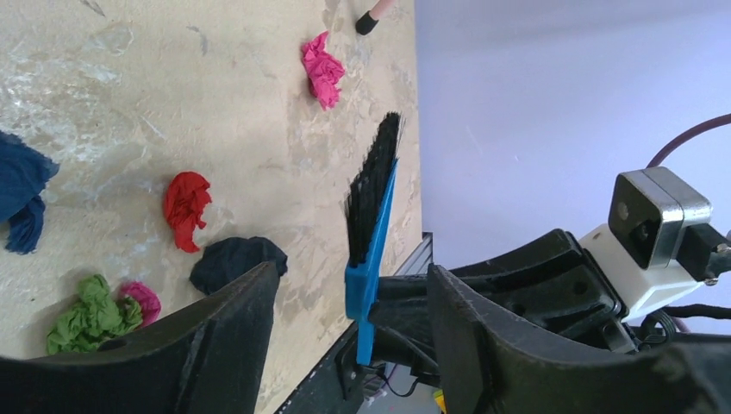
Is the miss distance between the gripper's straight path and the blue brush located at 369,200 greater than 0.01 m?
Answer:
yes
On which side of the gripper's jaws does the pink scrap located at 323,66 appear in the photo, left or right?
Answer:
left
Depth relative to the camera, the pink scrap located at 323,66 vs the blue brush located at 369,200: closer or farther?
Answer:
farther
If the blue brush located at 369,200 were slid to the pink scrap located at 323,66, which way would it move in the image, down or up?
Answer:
up
